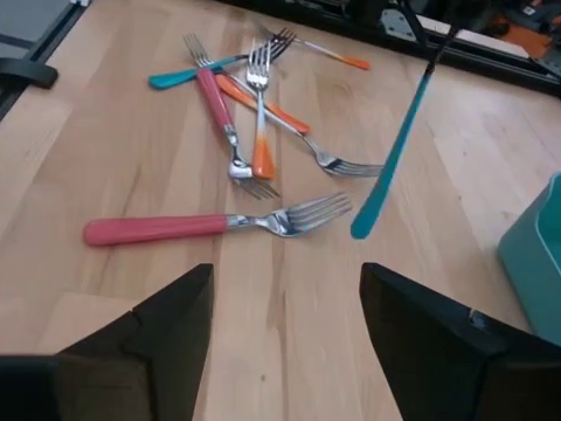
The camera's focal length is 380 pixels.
### Where along the depth axis is point (x=250, y=62), counting from the camera (mm)?
Approximately 436 millimetres.

### What's the depth of point (x=257, y=91) in this frame (mm)?
Approximately 405 millimetres.

### distance camera point (x=415, y=187)
I need it in mm.
Approximately 383 millimetres.

### how far away is point (x=365, y=118) from the camera in this shot
I need it in mm.
Approximately 438 millimetres.

### From the viewpoint of this shot, is point (x=40, y=87) under 800 millimetres away? True or false?
True.

### Quick one: depth of point (x=1, y=85) (mm)?
Approximately 304 millimetres.

### distance camera point (x=533, y=35)
I need it in mm.
Approximately 2759 millimetres.

